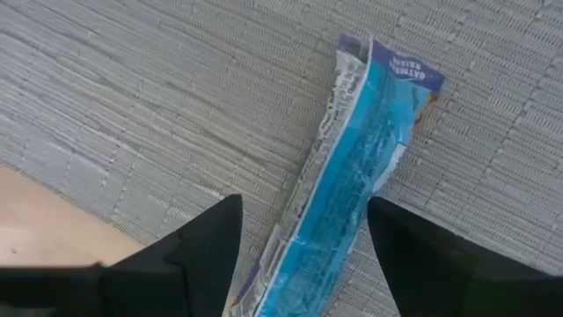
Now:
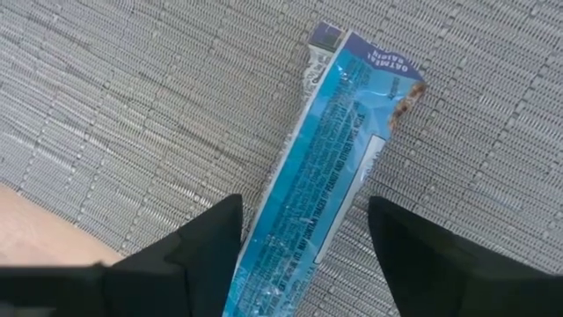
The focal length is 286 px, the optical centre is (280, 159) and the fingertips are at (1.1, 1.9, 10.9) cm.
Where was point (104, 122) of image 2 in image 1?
[134, 129]
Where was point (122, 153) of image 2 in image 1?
[152, 157]
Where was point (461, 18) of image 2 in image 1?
[469, 24]
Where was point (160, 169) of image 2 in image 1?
[187, 171]
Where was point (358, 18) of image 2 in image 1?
[371, 26]
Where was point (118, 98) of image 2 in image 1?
[147, 106]
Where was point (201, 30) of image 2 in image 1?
[223, 41]
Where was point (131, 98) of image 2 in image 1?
[159, 105]
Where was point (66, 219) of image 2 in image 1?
[101, 219]
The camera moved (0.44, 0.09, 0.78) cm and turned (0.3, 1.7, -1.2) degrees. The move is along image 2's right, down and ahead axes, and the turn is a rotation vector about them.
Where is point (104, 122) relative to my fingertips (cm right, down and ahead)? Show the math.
In image 1: (134, 129)
Lens distortion: small
With the camera's turn undone = (134, 129) rotated by (-0.3, -1.7, 1.2) degrees = (124, 127)
Shift in x = 124 - 104 = 20 px
Pixels from centre = 124 - 280 = -156 px
Depth = (focal length * move right - pixels from centre * move ahead) / shift = (286 * 0.44 - (-156) * 0.78) / 20 = (125.84 - (-121.68)) / 20 = 247.52 / 20 = 12.4 cm
Right of the camera = (x - centre x) * depth / focal length = (104 - 280) * 12.4 / 286 = -7.6 cm
Down from the camera = (y - centre y) * depth / focal length = (122 - 159) * 12.4 / 286 = -1.6 cm
From the fingertips = (right, down, depth) - fingertips = (-7.6, -1.6, 12.4) - (1.1, 1.9, 10.9) = (-8.7, -3.5, 1.5) cm
Would closing now pinch that exact spot? no
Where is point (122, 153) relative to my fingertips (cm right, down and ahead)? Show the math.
In image 1: (152, 157)
Lens distortion: small
With the camera's turn undone = (152, 157) rotated by (-0.3, -1.7, 1.2) degrees = (142, 156)
Shift in x = 142 - 122 = 20 px
Pixels from centre = 142 - 280 = -138 px
Depth = (focal length * move right - pixels from centre * move ahead) / shift = (286 * 0.44 - (-138) * 0.78) / 20 = (125.84 - (-107.64)) / 20 = 233.48 / 20 = 11.7 cm
Right of the camera = (x - centre x) * depth / focal length = (122 - 280) * 11.7 / 286 = -6.5 cm
Down from the camera = (y - centre y) * depth / focal length = (153 - 159) * 11.7 / 286 = -0.2 cm
From the fingertips = (right, down, depth) - fingertips = (-6.5, -0.2, 11.7) - (1.1, 1.9, 10.9) = (-7.6, -2.1, 0.8) cm
Would closing now pinch that exact spot? no
